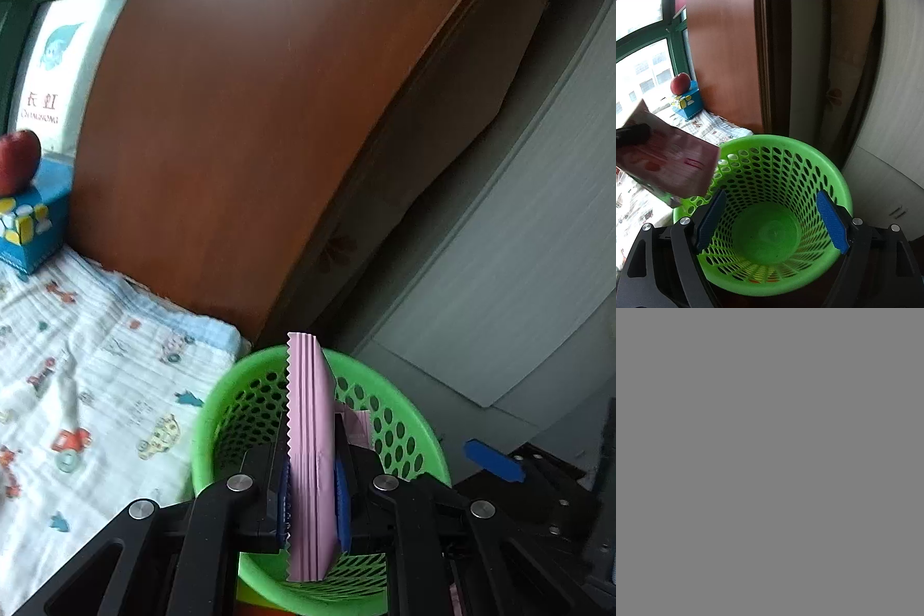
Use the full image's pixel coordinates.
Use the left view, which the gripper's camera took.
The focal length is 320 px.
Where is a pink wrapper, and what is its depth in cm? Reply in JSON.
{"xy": [313, 457], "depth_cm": 9.6}
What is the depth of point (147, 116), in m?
0.222
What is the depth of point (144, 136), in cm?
23.6
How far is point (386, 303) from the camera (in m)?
0.615
